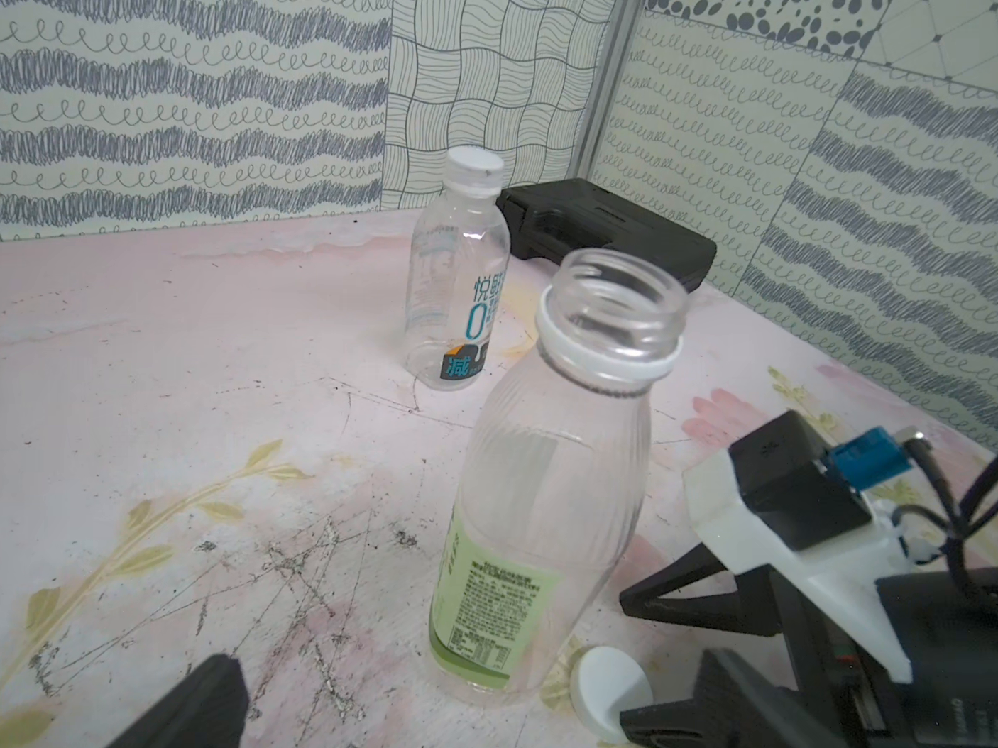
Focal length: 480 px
Suppose someone insists the taller bottle at [541, 509] is not farther from the camera than the white cap at [473, 165]. Are they wrong or right? right
If a robot cleared objects in order of distance from the camera, farthest first, would the taller bottle at [541, 509] be cleared before the white cap at [473, 165]? no
